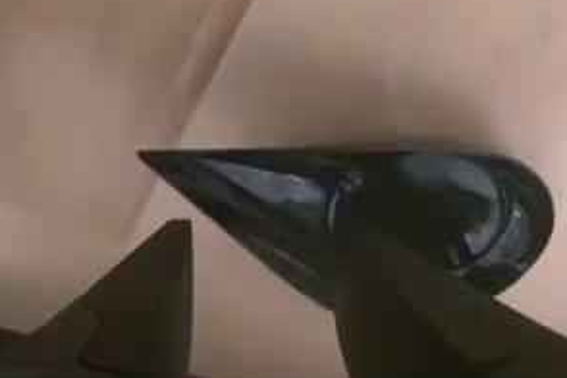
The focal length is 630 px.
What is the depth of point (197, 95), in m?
0.12
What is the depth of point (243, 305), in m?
0.15
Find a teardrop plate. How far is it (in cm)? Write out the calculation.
Location: (405, 199)
Opposite edges: (222, 229), (551, 223)
Apparent size = √((551 - 222)² + (229 - 223)²) = 329 px
Physical size ≈ 7.1 cm
Distance from the camera = focal length · physical size / apparent size = 630 · 7.1 / 329 = 13.6 cm
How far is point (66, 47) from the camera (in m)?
0.12
